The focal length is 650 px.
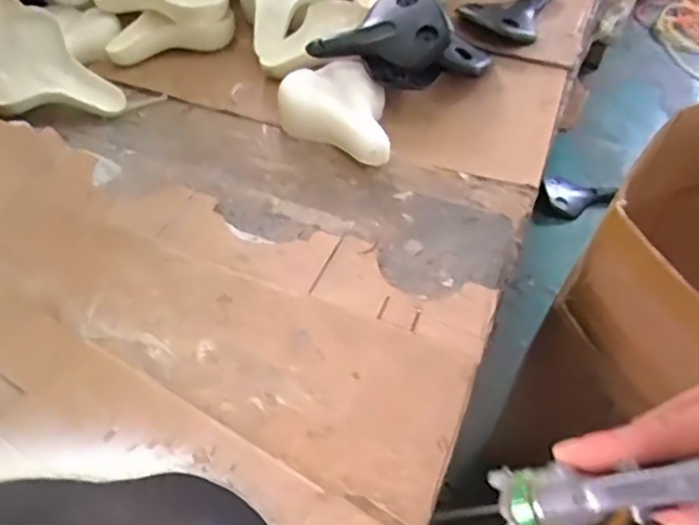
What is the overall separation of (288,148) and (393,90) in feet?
0.767

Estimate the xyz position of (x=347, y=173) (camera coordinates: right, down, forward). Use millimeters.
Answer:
(-3, -150, 1097)

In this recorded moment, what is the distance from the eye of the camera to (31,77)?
1121mm

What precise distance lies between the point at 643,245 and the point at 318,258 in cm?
44.4

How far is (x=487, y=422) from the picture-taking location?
1861mm

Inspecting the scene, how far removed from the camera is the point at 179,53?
1.295m

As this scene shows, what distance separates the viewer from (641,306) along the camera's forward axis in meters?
0.955

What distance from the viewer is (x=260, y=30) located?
1323 mm

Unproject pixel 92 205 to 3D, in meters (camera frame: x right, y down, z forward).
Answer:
(-0.399, -0.089, 0.986)

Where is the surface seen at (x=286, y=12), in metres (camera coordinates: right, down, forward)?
(-0.130, -0.515, 1.334)

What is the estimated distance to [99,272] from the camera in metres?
0.889

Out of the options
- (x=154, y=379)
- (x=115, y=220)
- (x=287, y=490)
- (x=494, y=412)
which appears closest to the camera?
(x=287, y=490)

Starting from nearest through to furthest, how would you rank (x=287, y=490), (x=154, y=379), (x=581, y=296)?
(x=287, y=490) → (x=154, y=379) → (x=581, y=296)

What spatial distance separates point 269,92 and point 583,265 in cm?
64.7

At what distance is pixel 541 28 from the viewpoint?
1.405 metres

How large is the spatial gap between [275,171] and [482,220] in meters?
0.350

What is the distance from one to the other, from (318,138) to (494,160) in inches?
12.65

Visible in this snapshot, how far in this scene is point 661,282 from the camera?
0.899 metres

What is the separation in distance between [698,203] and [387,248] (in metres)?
0.721

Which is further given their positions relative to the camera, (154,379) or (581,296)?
(581,296)

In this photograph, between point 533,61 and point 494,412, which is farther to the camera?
point 494,412

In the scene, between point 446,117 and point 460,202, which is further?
point 446,117

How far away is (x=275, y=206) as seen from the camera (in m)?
1.019
